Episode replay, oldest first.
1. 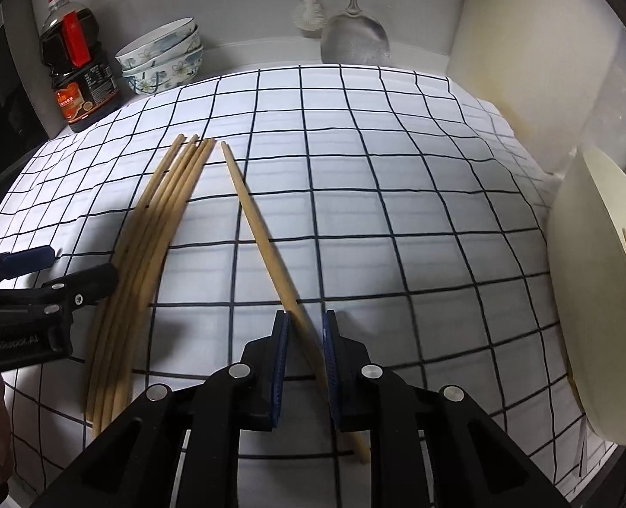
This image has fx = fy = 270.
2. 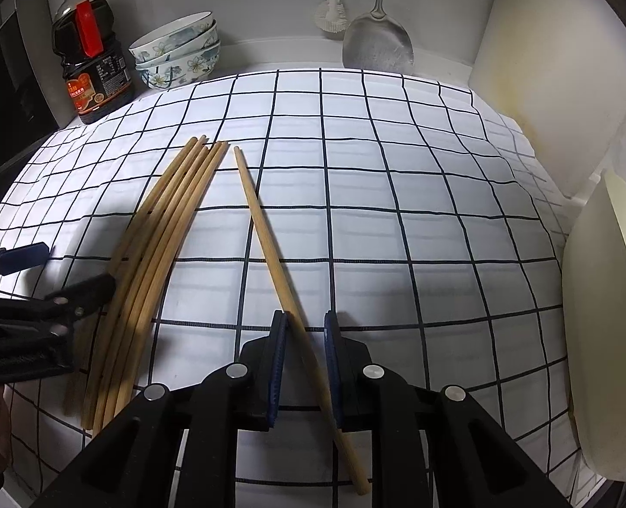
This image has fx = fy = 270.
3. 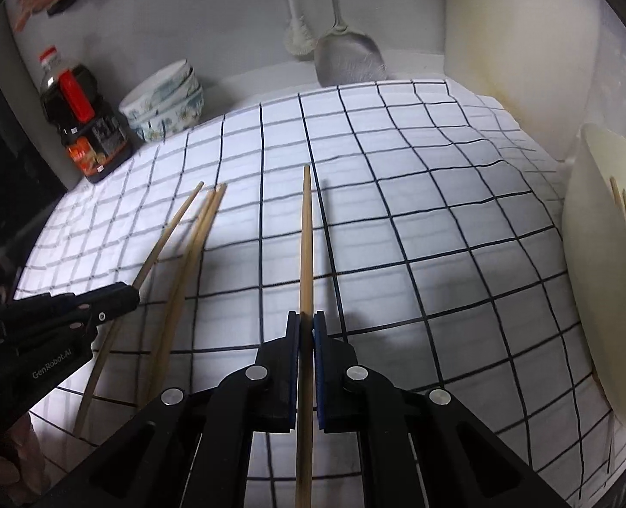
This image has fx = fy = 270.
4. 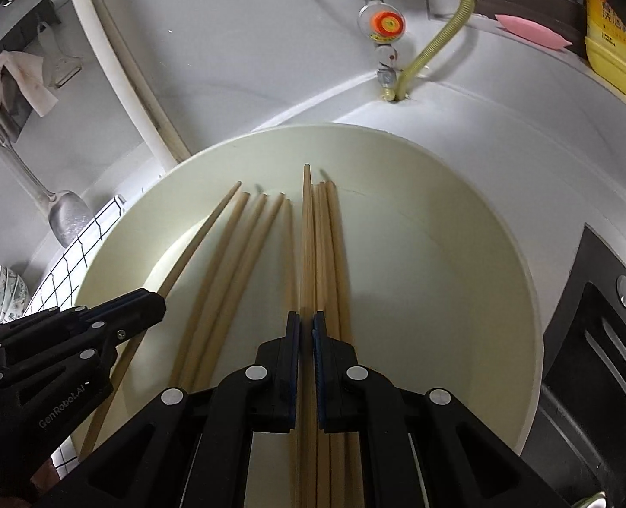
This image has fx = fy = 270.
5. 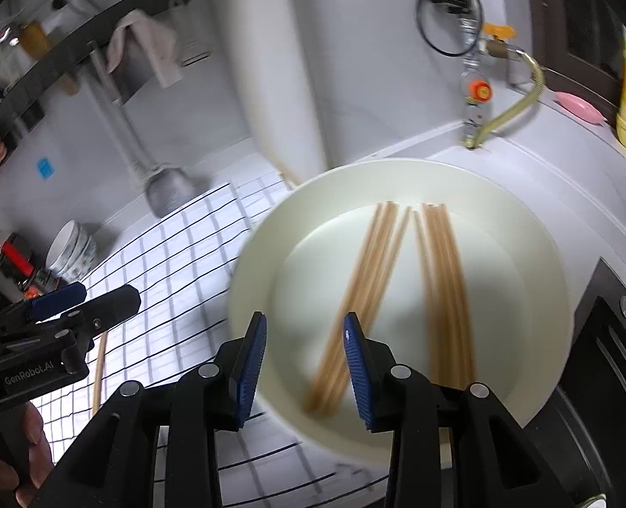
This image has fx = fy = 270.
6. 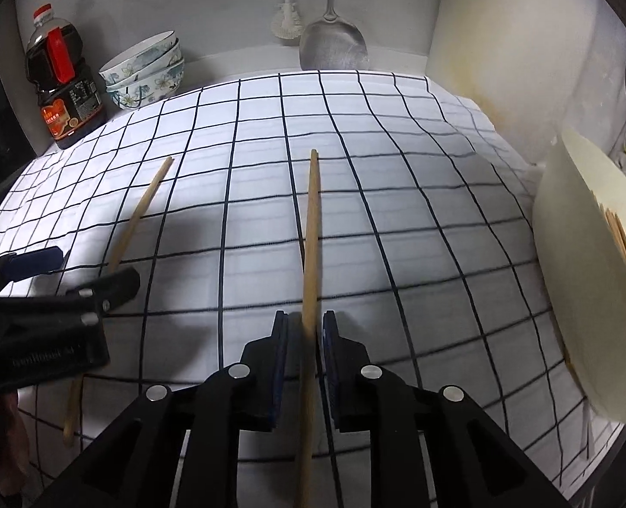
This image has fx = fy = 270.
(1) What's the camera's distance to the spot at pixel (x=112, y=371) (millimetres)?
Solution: 105 millimeters
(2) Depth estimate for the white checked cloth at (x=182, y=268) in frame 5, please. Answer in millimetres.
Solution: 349 millimeters
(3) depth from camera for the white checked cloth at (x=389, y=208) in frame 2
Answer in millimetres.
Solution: 170 millimeters
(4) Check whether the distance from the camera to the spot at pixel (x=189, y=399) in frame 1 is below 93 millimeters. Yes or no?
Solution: yes
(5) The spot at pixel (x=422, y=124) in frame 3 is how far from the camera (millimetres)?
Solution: 246 millimeters
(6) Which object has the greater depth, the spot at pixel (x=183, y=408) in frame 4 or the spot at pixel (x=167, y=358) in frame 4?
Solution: the spot at pixel (x=167, y=358) in frame 4
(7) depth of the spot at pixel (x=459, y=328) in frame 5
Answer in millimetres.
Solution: 196 millimeters
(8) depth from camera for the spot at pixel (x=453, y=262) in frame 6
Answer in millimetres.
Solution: 150 millimeters
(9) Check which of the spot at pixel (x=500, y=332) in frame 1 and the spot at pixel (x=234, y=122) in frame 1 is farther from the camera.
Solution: the spot at pixel (x=234, y=122) in frame 1
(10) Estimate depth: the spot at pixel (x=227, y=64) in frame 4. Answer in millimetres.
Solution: 207 millimeters
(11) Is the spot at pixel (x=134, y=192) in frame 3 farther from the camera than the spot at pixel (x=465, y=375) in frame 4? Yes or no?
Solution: yes
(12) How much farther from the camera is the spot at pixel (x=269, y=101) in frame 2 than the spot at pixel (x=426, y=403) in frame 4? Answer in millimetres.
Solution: 169 millimeters
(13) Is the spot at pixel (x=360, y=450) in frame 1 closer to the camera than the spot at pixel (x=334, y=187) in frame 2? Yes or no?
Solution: yes
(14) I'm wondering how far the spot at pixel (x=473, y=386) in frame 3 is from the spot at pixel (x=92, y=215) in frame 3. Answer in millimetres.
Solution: 422 millimeters
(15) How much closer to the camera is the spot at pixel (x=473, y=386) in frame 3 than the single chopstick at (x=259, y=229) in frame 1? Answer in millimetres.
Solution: 45 millimeters
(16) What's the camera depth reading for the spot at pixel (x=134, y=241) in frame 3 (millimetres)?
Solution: 212 millimeters
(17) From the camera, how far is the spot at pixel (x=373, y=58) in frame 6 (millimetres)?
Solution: 352 millimeters
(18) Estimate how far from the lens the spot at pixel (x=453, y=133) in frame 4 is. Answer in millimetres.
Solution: 270 millimeters
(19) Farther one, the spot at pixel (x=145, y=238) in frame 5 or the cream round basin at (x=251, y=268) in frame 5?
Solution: the spot at pixel (x=145, y=238) in frame 5
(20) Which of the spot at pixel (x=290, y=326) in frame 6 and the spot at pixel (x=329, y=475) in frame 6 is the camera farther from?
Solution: the spot at pixel (x=290, y=326) in frame 6
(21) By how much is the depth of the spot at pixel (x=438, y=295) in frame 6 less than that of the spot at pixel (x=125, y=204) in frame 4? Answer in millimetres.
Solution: 176 millimeters
